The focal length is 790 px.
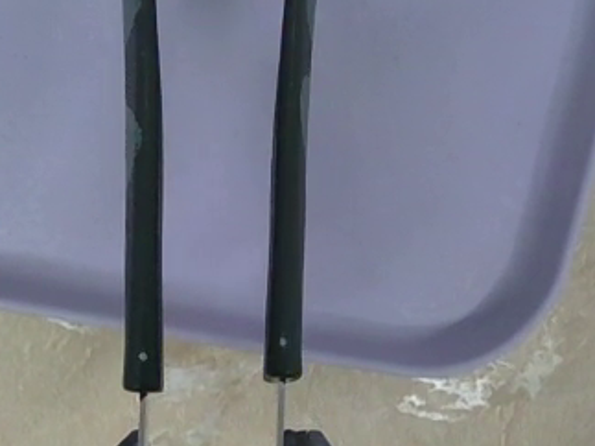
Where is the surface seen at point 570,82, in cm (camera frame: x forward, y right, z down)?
(19.9, 6.6, -3.4)

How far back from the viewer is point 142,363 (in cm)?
11.6

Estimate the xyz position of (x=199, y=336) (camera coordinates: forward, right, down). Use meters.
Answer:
(0.185, -0.023, 0.027)

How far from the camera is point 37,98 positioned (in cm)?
18.4

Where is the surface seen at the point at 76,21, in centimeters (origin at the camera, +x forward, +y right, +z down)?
(18.3, -5.0, -4.5)

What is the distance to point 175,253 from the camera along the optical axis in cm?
19.2

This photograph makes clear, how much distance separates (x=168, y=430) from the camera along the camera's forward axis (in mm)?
200

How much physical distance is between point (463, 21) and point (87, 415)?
0.439ft

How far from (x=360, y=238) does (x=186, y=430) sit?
0.067 metres

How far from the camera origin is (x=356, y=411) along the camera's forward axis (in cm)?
20.7

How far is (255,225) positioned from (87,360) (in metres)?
0.054

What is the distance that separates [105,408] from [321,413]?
0.056 meters

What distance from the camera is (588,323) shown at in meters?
0.213

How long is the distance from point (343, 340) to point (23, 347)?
80mm

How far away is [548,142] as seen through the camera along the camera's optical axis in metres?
0.201

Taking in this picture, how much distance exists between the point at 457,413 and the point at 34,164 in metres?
0.126

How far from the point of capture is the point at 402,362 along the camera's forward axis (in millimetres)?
197

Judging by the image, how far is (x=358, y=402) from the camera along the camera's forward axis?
0.677ft
